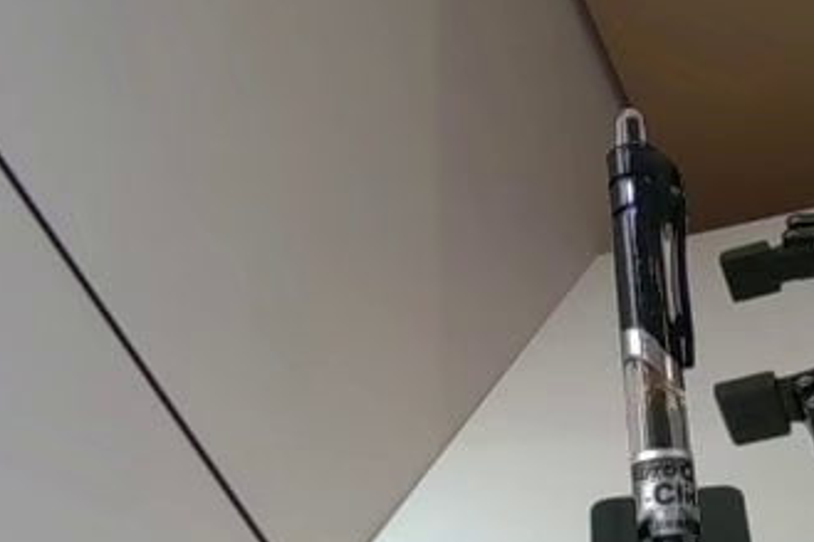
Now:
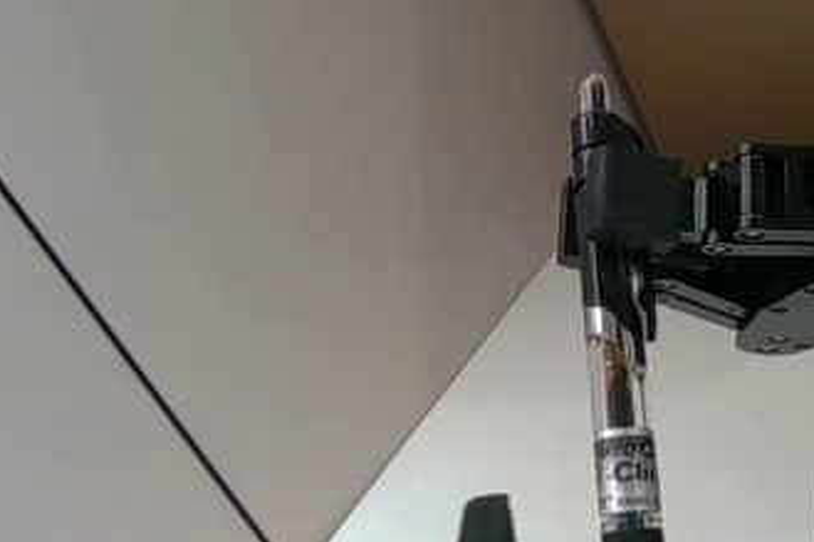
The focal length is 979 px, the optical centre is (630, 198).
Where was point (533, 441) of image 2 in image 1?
[549, 474]
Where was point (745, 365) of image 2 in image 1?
hidden
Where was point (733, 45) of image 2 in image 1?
[745, 88]
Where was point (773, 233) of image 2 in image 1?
moved
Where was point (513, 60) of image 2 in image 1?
[530, 102]
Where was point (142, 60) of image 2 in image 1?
[176, 102]
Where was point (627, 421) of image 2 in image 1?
moved
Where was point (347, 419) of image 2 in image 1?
[367, 452]
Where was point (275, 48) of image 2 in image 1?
[302, 90]
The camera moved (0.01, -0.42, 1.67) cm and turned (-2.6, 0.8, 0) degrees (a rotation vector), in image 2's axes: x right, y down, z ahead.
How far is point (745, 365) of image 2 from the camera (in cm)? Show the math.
Match in image 1: hidden, so can't triangulate
Depth ~ 57.1 cm
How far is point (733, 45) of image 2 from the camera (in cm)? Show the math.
Match in image 1: (745, 88)
Lens distortion: small
Without the rotation = (745, 88) rotated by (2.6, -0.8, 0) degrees = (732, 43)
Disparity in y = 43 - 45 = -2 px, too small to triangulate
Depth ~ 81.1 cm
